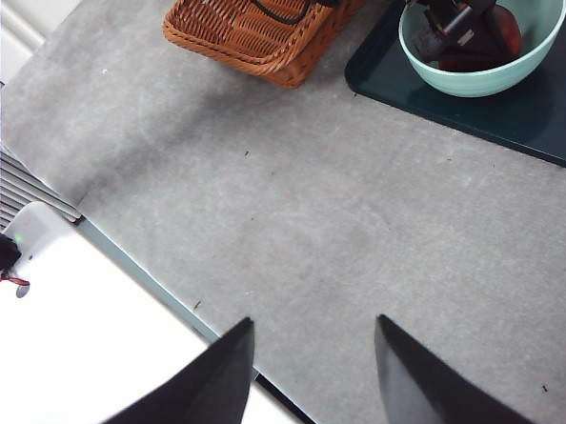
The three-part move needed to put the fingertips on the teal bowl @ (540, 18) is eighteen centimetres to the right, ten centimetres up and twenty-seven centimetres forward.
The three-part move needed to put the fingertips on the dark tray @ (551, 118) is eighteen centimetres to the right, three centimetres up and twenty-four centimetres forward.
